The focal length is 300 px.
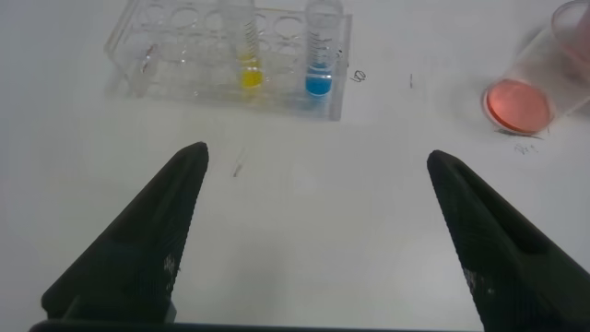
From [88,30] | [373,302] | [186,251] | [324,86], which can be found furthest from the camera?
[88,30]

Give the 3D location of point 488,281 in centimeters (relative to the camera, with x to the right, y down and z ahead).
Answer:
(5.1, 2.9, 7.7)

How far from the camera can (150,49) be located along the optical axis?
1.240ft

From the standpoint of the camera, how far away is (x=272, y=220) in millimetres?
292

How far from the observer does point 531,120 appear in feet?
1.076

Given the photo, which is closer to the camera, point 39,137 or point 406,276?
point 406,276

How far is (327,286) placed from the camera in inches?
10.52

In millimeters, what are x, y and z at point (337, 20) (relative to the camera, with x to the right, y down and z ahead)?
(37, -122, 246)

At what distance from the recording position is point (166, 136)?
0.333m

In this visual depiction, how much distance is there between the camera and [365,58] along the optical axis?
1.229 feet

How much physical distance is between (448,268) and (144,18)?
418 millimetres

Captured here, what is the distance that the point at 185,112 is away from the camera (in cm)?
34.4

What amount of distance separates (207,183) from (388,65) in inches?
10.14

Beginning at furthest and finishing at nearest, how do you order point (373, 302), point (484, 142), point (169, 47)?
point (169, 47), point (484, 142), point (373, 302)

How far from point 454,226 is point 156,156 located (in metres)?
0.305

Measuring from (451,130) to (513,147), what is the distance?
66mm

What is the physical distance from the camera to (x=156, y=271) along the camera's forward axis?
74 mm

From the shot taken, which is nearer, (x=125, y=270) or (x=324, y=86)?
(x=125, y=270)

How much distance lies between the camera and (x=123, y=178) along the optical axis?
31.3 cm

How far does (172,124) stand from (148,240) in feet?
0.961

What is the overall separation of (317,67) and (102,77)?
274 millimetres

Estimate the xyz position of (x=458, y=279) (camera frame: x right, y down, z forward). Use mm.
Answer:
(149, 100, 268)

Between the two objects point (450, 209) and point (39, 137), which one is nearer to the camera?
point (450, 209)
